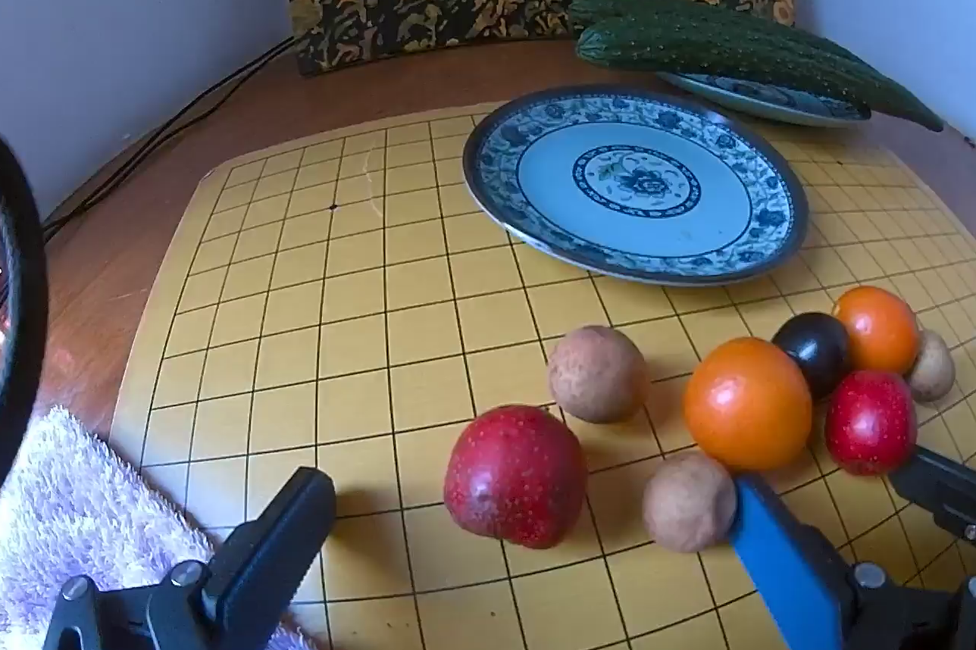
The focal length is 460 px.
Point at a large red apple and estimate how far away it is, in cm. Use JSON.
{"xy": [514, 486], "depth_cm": 8.8}
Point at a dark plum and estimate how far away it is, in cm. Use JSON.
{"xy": [815, 353], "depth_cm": 11.2}
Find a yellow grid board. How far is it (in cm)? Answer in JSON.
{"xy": [366, 310], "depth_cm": 15.0}
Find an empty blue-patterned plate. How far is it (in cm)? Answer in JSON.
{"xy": [634, 182], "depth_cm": 18.7}
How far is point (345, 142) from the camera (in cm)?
21.9
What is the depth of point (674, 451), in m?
0.12
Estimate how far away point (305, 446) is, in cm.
12.0
